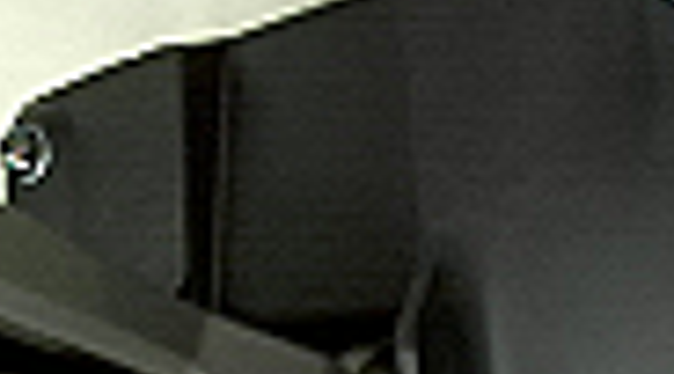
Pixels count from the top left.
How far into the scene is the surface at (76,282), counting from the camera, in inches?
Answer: 9.4 inches
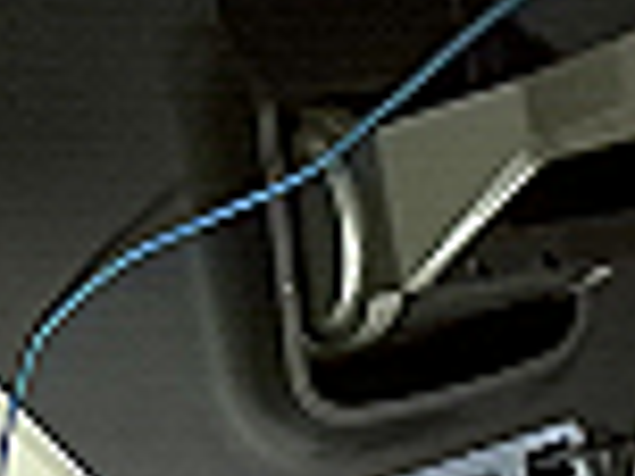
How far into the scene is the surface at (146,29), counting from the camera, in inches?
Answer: 15.7 inches
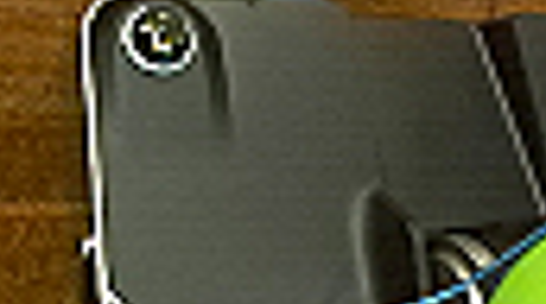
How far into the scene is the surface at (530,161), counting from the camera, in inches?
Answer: 22.0 inches
